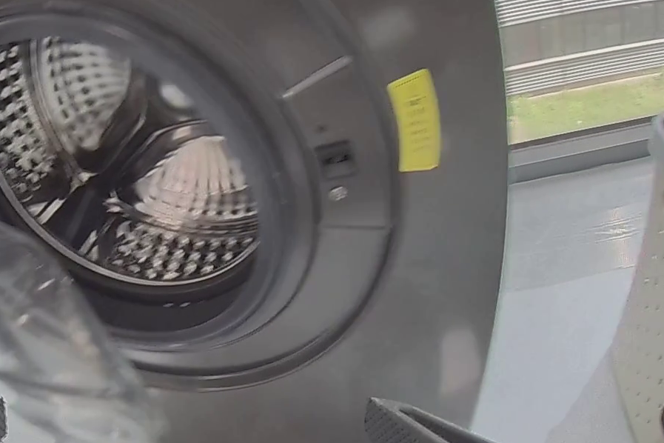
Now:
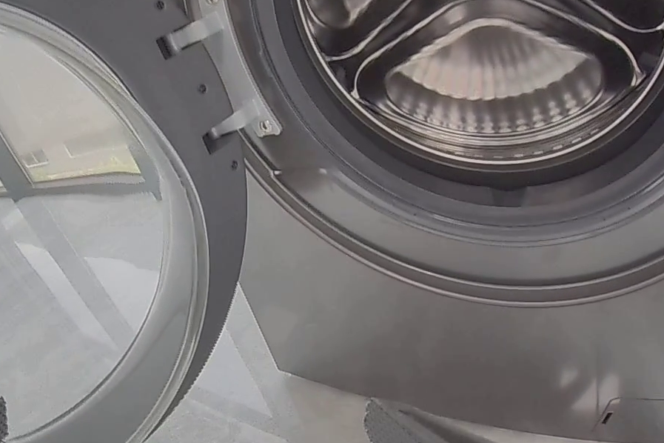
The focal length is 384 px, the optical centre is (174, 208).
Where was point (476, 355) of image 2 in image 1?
[200, 421]
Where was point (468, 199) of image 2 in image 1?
[139, 323]
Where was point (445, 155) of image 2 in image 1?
[135, 282]
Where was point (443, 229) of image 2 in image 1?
[124, 347]
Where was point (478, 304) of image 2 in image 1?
[175, 391]
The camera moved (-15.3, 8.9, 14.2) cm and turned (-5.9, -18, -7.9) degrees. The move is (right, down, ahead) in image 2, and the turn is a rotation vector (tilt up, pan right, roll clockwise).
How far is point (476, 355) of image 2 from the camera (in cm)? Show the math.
Same point in image 1: (200, 421)
Lens distortion: too large to triangulate
Depth ≈ 29.7 cm
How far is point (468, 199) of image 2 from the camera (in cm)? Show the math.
Same point in image 1: (139, 323)
Lens distortion: too large to triangulate
Depth ≈ 25.3 cm
